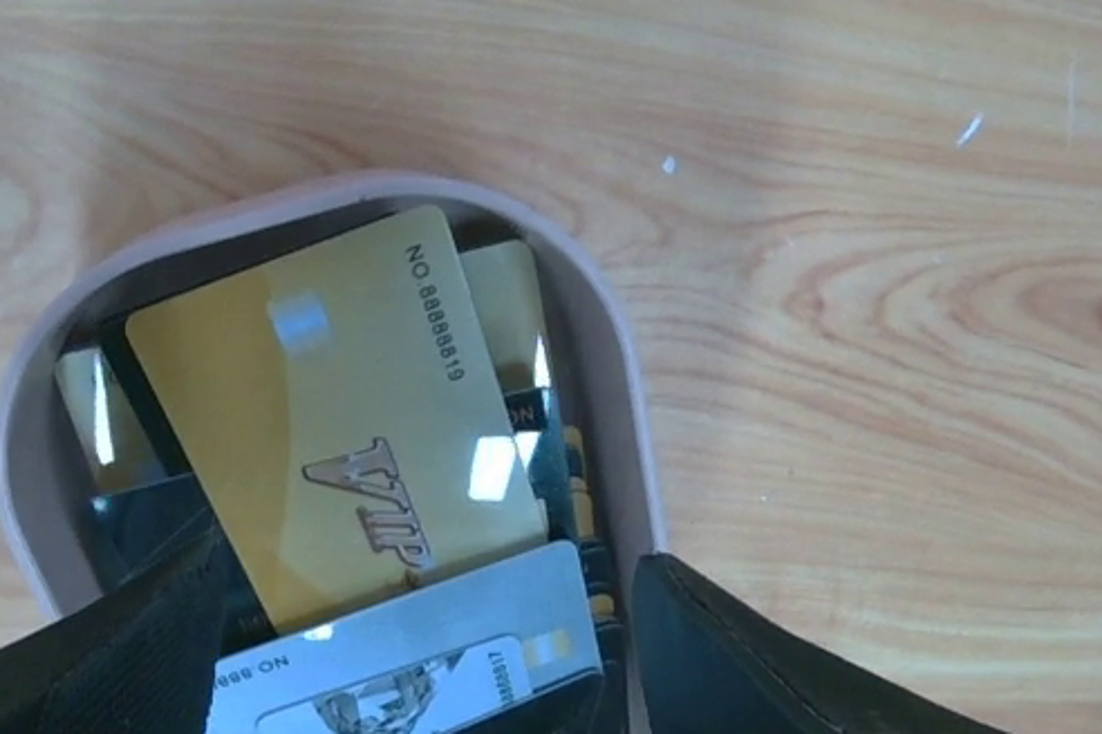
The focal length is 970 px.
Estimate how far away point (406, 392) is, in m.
0.165
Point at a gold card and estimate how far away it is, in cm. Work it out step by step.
Location: (314, 361)
Edge pixels: (200, 478), (490, 371)
Size in pixels = sqrt((490 - 200)^2 + (478 - 371)^2) = 309 px
Physical size ≈ 5.3 cm
Distance = focal length * physical size / size in pixels = 970 * 5.3 / 309 = 16.6 cm
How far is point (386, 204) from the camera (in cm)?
16.2
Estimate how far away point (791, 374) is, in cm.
20.8
